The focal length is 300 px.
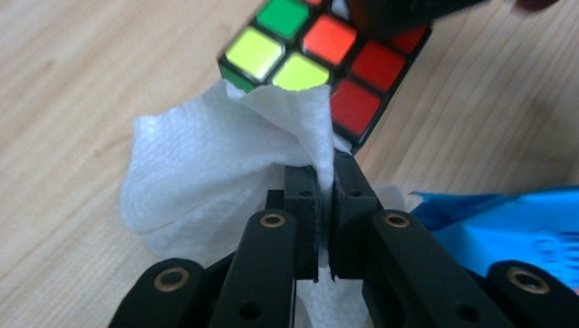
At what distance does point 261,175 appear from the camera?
100 mm

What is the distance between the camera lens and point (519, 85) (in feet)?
0.539

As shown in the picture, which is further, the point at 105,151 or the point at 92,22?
the point at 92,22

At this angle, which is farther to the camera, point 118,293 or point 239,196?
point 118,293

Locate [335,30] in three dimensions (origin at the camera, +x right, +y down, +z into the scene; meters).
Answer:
(0.016, -0.046, 0.102)

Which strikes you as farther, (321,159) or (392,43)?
(392,43)

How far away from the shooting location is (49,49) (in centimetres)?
16.0

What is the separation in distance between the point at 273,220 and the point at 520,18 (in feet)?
0.689

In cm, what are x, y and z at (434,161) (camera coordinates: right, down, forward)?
(7.3, -0.1, 14.9)

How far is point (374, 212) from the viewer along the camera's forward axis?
0.205 feet

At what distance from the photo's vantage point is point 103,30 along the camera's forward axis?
0.540 feet

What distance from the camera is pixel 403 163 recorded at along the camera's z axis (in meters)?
0.148

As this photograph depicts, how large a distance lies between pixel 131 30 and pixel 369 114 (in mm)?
147

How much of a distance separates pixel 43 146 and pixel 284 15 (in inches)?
5.26

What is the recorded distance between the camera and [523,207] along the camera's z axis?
2.84 inches

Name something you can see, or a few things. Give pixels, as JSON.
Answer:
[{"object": "white wipe", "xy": [198, 178]}]

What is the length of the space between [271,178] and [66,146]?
11.4cm

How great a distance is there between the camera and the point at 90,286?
0.416 feet
